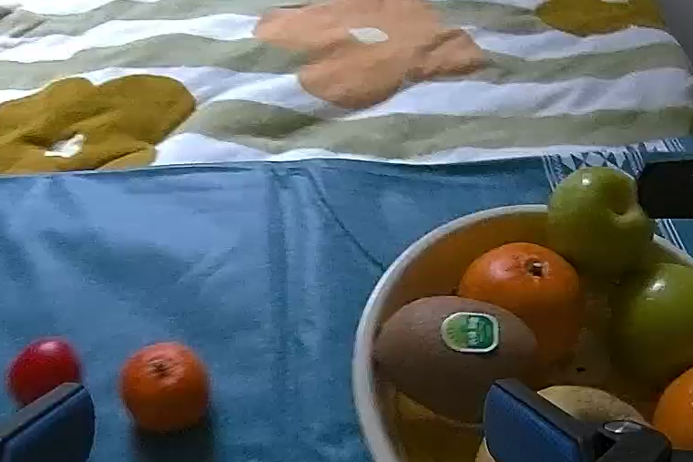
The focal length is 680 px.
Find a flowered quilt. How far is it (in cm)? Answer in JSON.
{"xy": [110, 39], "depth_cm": 86.2}
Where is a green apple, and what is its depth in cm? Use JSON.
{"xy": [601, 228], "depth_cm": 27.4}
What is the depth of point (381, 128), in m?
0.745
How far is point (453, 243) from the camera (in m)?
0.314
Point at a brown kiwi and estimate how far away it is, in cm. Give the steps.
Location: (449, 376)
Edges: (425, 406), (484, 302)
Apparent size = √((484 − 425)² + (406 − 302)²) = 120 px
Actual size ≈ 4.5 cm
Depth = focal length × actual size ÷ apparent size = 680 × 4.5 ÷ 120 = 25.5 cm
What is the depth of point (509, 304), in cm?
27.0
